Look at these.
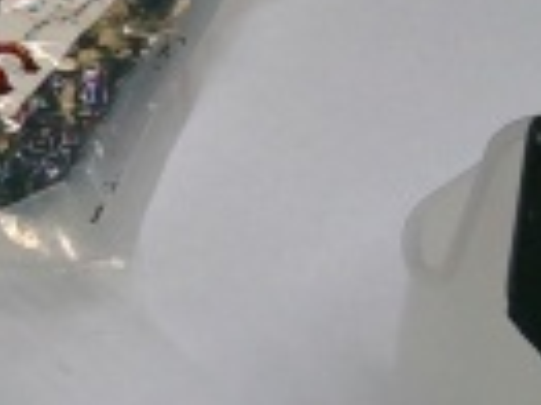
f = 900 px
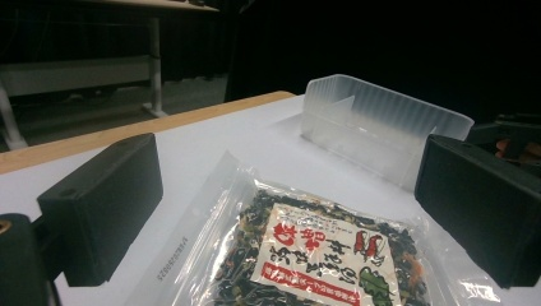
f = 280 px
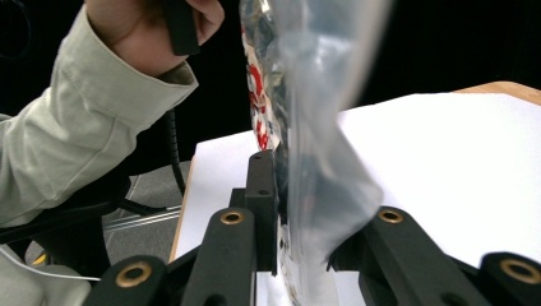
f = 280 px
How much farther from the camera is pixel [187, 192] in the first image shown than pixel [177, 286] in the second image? 0.040 m.
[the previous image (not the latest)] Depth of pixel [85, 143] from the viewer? 0.373 m.
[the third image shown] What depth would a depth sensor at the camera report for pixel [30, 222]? 0.363 m.
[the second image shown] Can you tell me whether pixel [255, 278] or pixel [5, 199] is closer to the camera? Pixel [255, 278].
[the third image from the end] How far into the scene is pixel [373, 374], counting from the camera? 0.210 m.
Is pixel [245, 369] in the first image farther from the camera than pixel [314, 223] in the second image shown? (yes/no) No.
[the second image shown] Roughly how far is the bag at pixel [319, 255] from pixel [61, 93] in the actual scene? 2.073 m.
